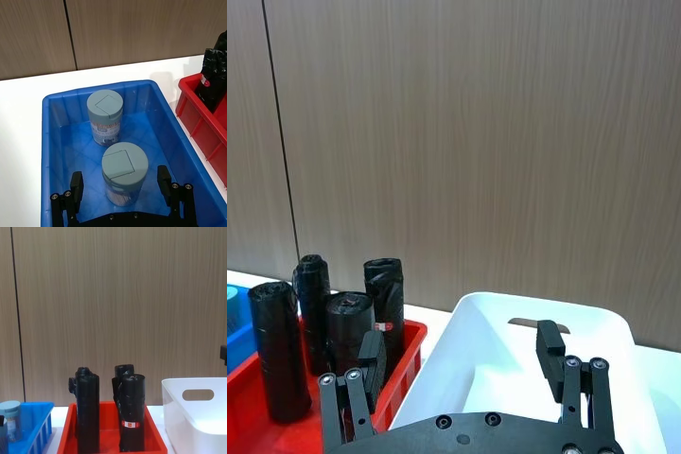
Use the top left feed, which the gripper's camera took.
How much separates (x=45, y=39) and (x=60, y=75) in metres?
0.084

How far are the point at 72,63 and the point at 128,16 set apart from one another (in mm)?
156

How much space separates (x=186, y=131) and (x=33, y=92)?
0.312m

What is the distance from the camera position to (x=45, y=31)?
36.0 centimetres

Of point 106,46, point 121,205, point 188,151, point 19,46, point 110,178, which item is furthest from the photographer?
point 106,46

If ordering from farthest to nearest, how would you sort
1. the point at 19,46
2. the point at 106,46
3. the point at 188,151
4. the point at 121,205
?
the point at 106,46, the point at 19,46, the point at 121,205, the point at 188,151

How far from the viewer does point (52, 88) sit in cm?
39.9

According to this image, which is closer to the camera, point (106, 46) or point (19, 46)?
point (19, 46)

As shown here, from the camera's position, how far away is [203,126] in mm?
280

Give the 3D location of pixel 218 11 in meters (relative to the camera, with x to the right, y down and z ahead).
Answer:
(0.232, -0.226, 0.406)

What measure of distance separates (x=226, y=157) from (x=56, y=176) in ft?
0.726

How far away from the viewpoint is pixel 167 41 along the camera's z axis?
0.437 m

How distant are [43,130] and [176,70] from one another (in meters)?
0.341

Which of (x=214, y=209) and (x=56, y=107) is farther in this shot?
(x=56, y=107)

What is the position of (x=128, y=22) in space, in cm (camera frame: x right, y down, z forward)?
(3.2, -18.8, 38.4)

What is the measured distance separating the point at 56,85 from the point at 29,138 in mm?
135

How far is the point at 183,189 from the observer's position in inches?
6.09

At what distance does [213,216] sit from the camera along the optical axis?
0.190 m

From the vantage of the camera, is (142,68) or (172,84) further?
(142,68)

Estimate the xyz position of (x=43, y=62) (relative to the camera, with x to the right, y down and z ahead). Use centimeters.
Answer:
(-15.5, -11.2, 40.8)

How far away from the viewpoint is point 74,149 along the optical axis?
29.7cm

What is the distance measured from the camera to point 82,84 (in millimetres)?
407

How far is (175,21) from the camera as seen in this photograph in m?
0.403
